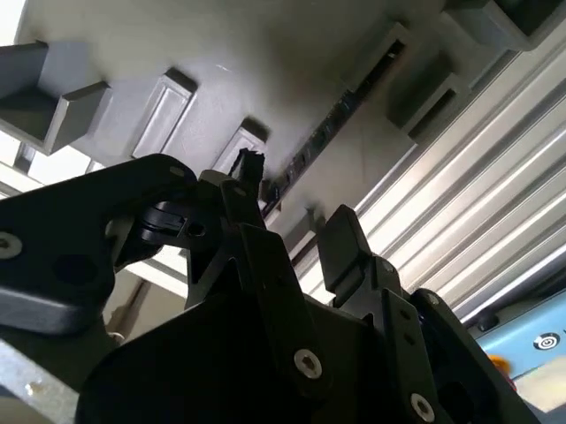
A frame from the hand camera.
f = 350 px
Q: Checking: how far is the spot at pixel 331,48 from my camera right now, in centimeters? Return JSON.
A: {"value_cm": 17.9}
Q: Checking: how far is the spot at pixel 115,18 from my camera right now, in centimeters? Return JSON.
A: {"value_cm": 17.3}
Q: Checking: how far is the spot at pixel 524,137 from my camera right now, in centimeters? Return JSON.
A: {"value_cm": 20.8}
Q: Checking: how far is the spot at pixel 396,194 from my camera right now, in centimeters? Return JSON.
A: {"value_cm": 22.9}
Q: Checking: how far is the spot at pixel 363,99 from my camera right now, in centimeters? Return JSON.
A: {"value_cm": 16.7}
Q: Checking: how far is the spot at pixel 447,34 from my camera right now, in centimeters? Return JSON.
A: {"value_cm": 17.5}
